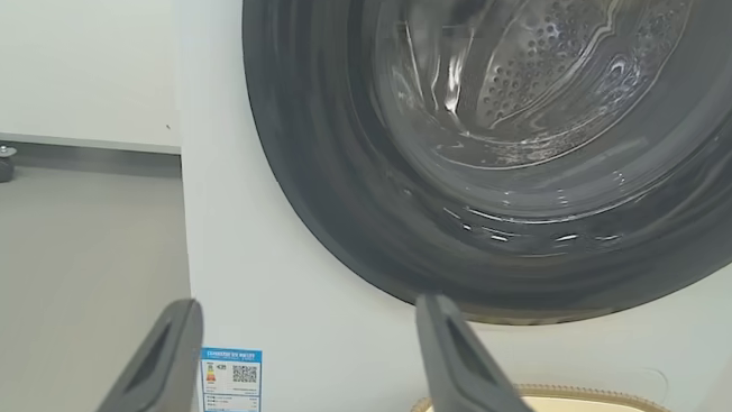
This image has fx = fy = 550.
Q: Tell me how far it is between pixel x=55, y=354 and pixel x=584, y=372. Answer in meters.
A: 0.626 meters
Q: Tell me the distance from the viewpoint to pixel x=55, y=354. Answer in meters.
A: 0.661 meters
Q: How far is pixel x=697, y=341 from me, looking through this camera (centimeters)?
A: 60.1 centimeters
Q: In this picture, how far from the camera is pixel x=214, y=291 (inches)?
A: 19.6 inches
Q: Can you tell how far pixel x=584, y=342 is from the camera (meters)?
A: 0.582 meters
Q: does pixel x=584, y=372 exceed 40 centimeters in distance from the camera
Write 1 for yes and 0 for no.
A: 1
